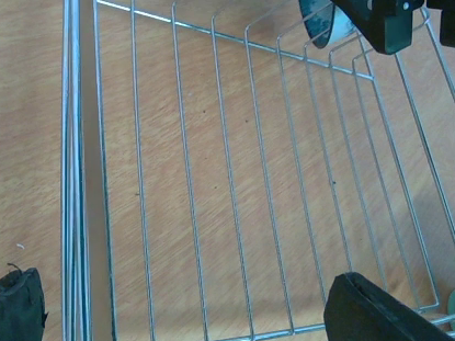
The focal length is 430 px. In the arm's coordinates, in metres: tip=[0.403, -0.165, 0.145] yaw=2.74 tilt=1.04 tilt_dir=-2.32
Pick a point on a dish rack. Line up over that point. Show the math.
Dish rack: at (247, 163)
Spot straight below the gripper: (40, 331)
Offset right in the image ≈ 0.125 m
Offset up in the image ≈ 0.116 m
Image right, in the arm's axes = (cos(yaw), sin(yaw)) = (cos(2.74), sin(2.74)) = (-0.920, 0.391)
Image up, in the arm's axes = (-sin(yaw), cos(yaw)) = (-0.391, -0.920)
Move = offset right × image right + offset up × image up = 0.125 × (-0.920, 0.391) + 0.116 × (-0.391, -0.920) = (-0.160, -0.058) m
New position = tip + move = (0.403, -0.165) + (-0.160, -0.058) = (0.243, -0.223) m
Length of the move = √((-0.160)² + (-0.058)²) = 0.170 m
Lined up before moving (within 0.02 m)? 0.170 ≥ 0.02, so no
